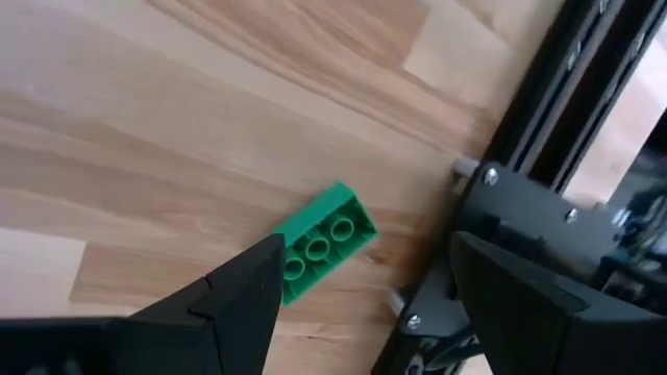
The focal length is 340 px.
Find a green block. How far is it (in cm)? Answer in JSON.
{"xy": [324, 255], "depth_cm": 18.8}
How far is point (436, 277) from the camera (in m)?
0.226
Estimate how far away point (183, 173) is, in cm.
16.1
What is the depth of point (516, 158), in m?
0.232
